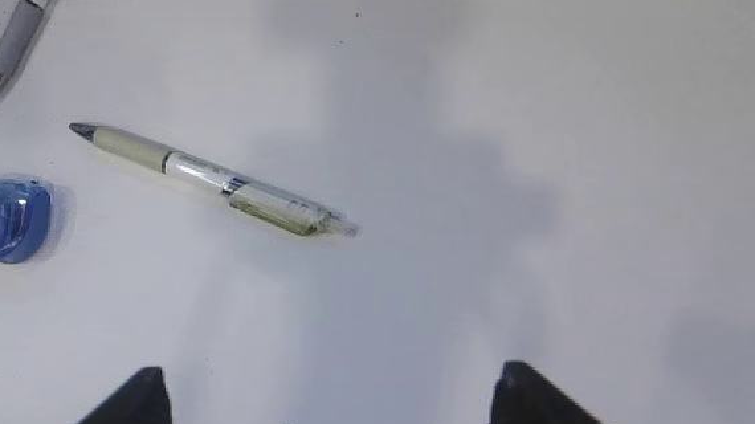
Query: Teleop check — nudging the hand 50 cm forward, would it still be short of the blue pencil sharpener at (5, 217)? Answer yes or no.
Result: no
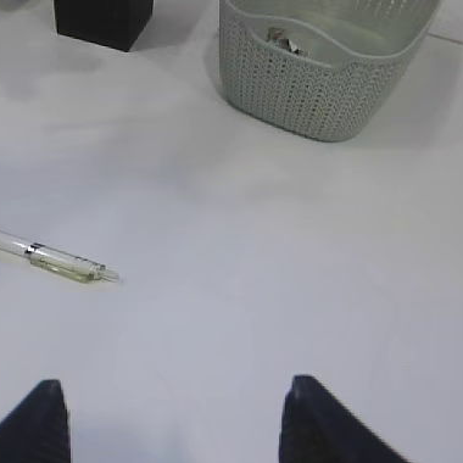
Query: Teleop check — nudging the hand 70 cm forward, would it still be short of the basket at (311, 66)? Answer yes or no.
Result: no
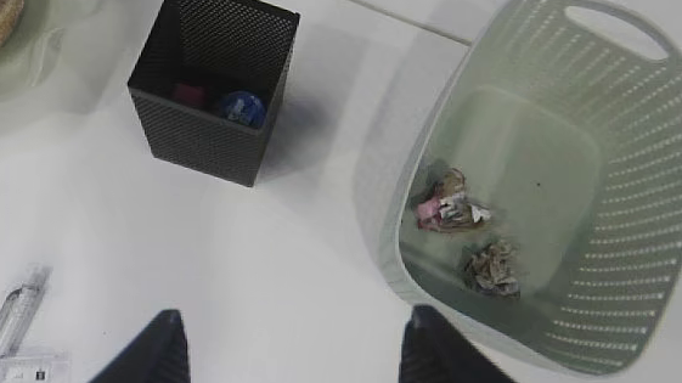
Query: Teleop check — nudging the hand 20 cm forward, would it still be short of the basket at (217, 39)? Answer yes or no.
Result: yes
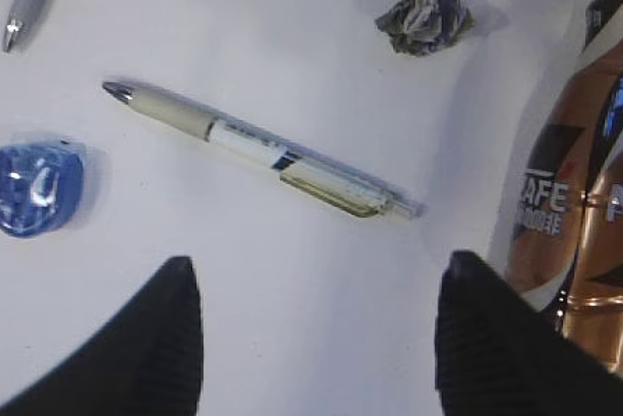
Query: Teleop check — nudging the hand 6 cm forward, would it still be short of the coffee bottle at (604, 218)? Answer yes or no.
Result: yes
